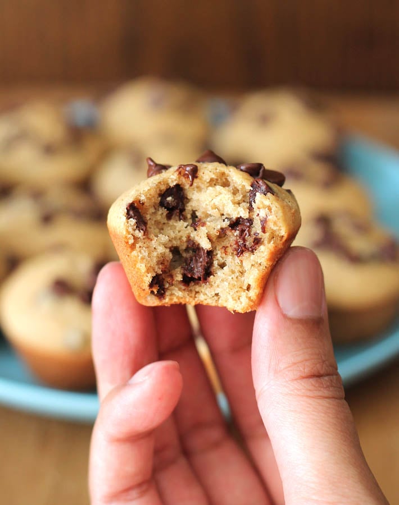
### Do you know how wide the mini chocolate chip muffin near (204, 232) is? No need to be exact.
4 cm

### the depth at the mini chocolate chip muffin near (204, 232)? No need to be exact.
21 cm

